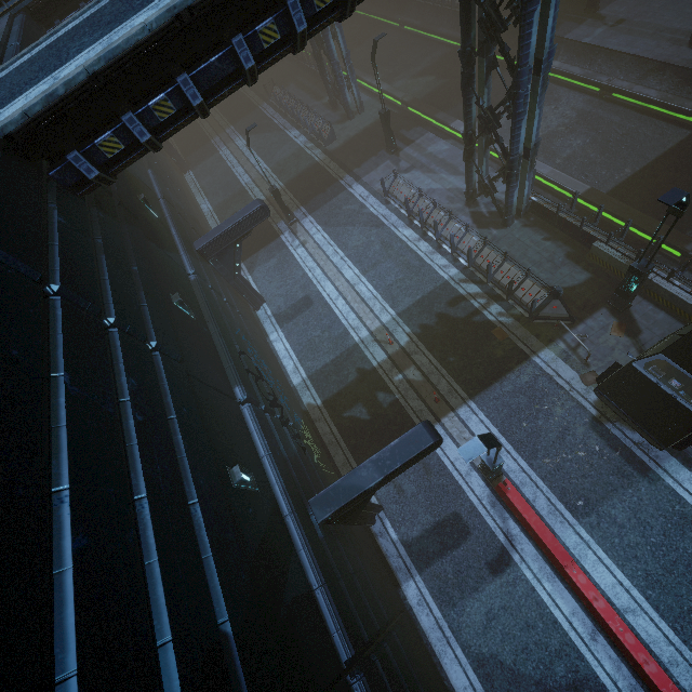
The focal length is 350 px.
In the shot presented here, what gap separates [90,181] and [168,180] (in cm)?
1412

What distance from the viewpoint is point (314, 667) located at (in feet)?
17.4

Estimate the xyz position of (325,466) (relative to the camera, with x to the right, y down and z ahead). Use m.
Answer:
(-0.74, 4.48, 12.87)

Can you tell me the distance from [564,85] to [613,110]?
3738mm

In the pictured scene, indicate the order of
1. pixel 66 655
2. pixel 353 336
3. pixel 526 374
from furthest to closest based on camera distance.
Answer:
pixel 353 336
pixel 526 374
pixel 66 655

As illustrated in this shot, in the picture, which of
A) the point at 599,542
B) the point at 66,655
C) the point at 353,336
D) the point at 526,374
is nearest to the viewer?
the point at 66,655

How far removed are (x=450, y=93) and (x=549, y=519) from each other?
26469mm

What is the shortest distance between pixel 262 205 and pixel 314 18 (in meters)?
7.99

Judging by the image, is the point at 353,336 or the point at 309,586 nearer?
the point at 309,586

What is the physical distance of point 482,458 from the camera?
991 centimetres

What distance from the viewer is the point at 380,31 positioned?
31422mm

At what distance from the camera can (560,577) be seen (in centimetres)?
1015

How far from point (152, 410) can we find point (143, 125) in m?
5.94

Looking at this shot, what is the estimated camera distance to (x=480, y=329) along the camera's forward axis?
14367 mm

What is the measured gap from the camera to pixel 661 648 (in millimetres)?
8906

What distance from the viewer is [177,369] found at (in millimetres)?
6855

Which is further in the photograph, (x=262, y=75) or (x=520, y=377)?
(x=262, y=75)

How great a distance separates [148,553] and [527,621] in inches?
438

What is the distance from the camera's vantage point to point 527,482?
11445 mm

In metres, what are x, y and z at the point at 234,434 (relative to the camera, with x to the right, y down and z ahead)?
(-2.52, 1.99, 7.80)

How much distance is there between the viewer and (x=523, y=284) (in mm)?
14000

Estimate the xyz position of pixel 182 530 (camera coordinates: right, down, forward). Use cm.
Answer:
(-205, 231, 434)

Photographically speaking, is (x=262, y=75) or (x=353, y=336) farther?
(x=262, y=75)
